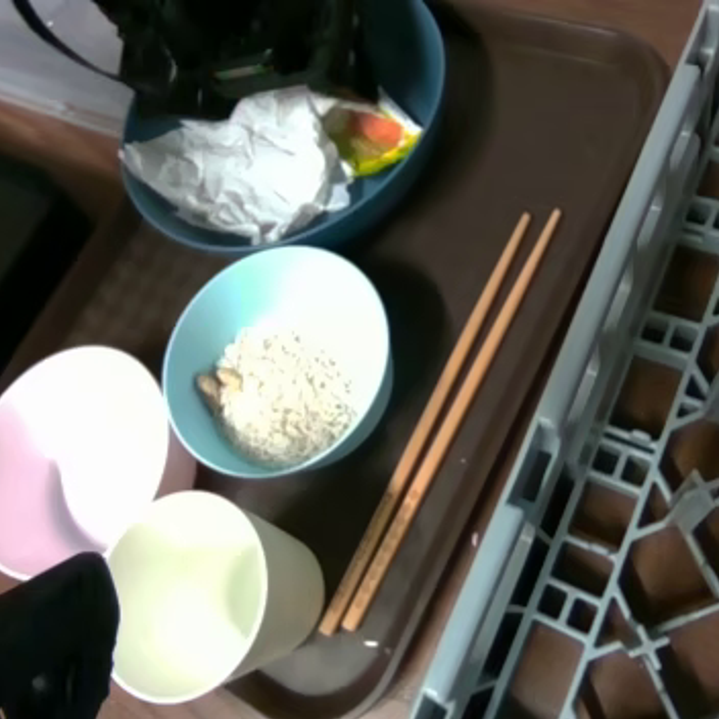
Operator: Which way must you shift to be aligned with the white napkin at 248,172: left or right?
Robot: left
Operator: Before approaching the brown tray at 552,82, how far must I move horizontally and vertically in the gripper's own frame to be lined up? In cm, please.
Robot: 7.0 centimetres right, 6.1 centimetres up
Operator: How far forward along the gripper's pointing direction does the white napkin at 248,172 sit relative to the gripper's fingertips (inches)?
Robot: 13.1 inches
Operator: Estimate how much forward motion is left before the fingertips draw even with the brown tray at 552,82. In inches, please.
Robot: 14.1 inches
